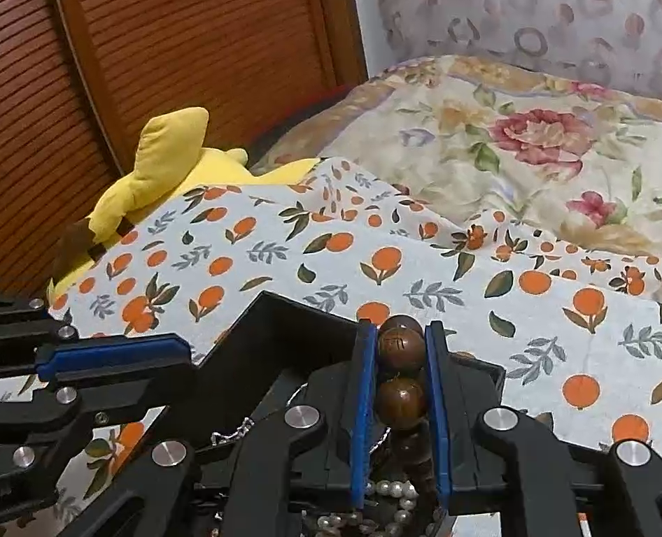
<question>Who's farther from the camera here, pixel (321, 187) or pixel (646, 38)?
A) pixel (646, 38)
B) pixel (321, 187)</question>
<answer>A) pixel (646, 38)</answer>
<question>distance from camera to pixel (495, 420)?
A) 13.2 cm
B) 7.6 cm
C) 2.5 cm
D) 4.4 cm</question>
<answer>B) 7.6 cm</answer>
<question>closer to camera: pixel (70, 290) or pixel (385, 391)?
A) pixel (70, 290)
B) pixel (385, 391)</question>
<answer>B) pixel (385, 391)</answer>
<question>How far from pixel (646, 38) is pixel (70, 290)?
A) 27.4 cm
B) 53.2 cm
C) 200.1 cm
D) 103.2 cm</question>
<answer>C) 200.1 cm</answer>
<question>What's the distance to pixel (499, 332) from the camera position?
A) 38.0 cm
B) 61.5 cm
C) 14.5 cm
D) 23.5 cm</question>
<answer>D) 23.5 cm</answer>
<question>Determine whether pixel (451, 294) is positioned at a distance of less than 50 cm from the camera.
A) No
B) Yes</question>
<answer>B) Yes</answer>
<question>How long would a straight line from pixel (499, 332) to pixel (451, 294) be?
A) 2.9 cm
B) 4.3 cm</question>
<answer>B) 4.3 cm</answer>
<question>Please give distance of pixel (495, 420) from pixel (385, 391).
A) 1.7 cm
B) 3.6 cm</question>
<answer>B) 3.6 cm</answer>
